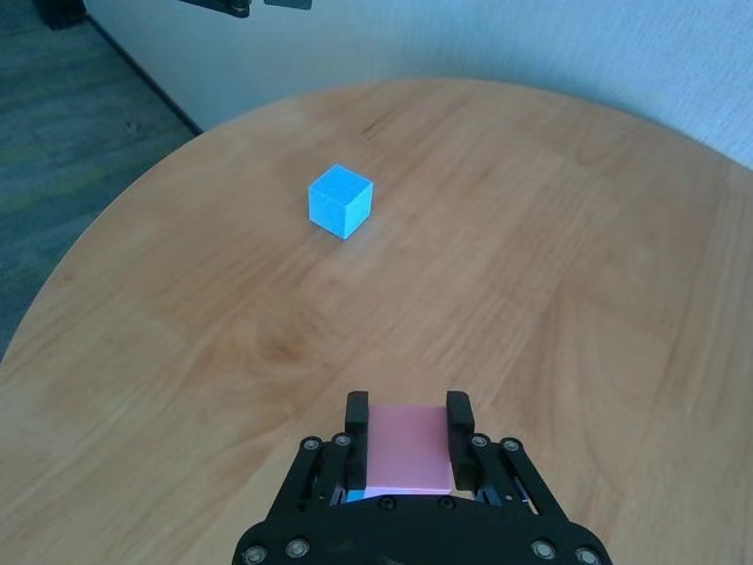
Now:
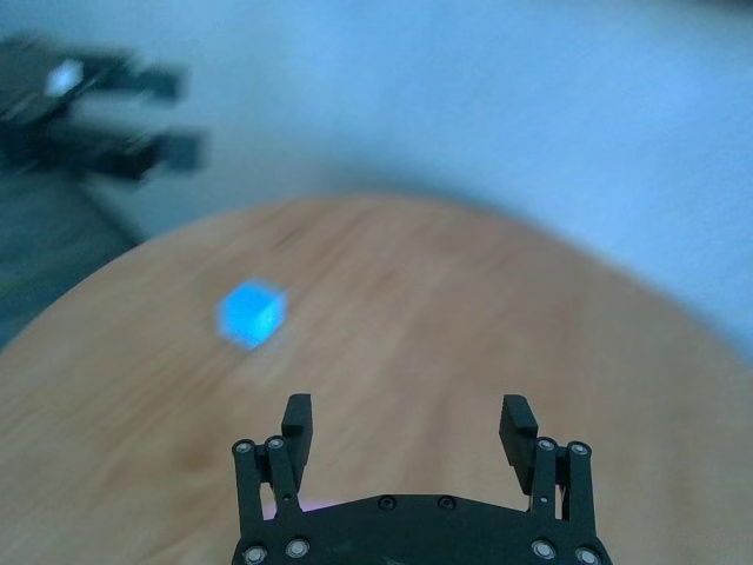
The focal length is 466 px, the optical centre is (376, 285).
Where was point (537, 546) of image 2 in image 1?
on the gripper
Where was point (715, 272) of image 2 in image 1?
out of view
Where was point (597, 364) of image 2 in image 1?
[731, 285]
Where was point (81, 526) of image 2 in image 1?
[175, 405]
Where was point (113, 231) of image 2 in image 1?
[182, 127]
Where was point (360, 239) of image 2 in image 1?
[456, 129]
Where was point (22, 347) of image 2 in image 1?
[107, 225]
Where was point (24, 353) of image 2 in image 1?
[109, 230]
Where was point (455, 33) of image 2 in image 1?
out of view
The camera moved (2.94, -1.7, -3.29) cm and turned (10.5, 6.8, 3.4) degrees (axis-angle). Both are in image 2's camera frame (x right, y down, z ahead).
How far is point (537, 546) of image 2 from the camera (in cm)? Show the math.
Match in image 1: it moves with the camera, so can't triangulate
Depth ≈ 9.5 cm
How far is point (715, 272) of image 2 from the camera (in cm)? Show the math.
Match in image 1: out of view, so can't triangulate
Depth ≈ 42.9 cm
